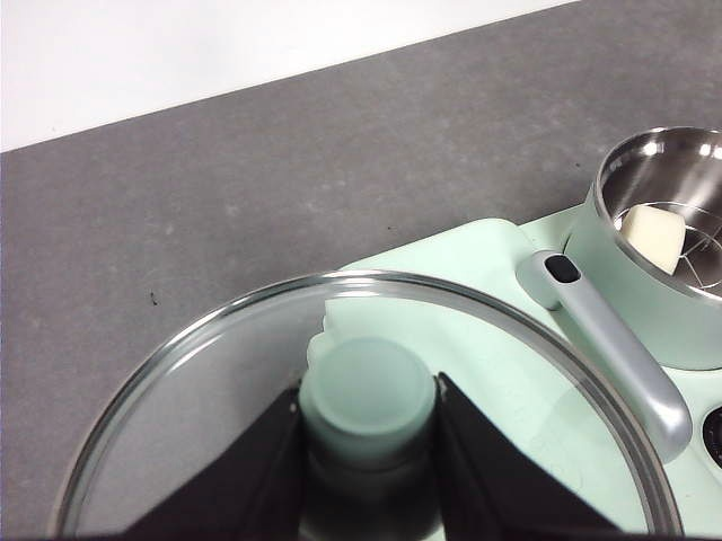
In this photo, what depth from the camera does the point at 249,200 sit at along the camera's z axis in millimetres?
542

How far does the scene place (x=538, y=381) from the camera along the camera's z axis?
6.68 inches

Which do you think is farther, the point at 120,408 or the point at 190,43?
the point at 190,43

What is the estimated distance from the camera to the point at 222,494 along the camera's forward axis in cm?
7.5

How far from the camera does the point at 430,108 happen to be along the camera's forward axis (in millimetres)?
622

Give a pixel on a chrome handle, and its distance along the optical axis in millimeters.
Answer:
(614, 344), 296 millimeters

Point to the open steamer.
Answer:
(665, 259)

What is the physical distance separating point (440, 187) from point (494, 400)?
15.50 inches

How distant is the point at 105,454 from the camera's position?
0.144 meters

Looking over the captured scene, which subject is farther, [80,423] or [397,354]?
[80,423]

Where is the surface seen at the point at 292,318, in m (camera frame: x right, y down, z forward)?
(-0.027, 0.017, 0.181)

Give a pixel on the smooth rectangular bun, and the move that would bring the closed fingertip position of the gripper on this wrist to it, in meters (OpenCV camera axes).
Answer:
[656,234], offset (0.190, -0.054, 0.221)

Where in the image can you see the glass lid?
(203, 428)

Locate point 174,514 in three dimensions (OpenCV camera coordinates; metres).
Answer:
(-0.027, 0.034, 0.071)

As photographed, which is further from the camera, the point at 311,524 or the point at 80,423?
the point at 80,423

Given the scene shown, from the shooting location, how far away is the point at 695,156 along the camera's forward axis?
0.373m

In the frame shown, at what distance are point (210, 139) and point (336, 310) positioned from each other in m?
0.480

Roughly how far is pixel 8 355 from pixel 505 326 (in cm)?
44.5

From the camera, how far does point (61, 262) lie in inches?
19.60

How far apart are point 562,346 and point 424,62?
1.942 ft

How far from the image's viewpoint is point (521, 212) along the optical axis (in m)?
0.522
